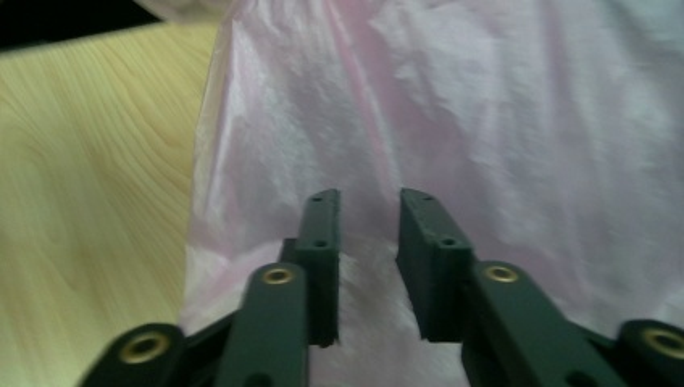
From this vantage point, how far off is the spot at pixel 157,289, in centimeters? around 28.6 cm
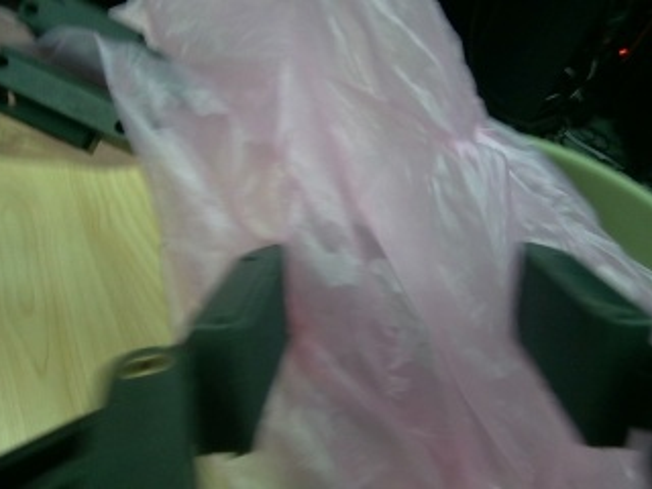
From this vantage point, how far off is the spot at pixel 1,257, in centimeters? around 34.2 cm
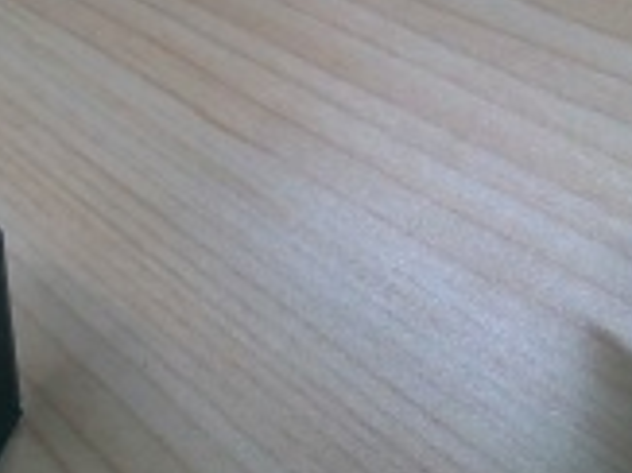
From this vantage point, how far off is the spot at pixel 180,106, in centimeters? around 12.2 cm
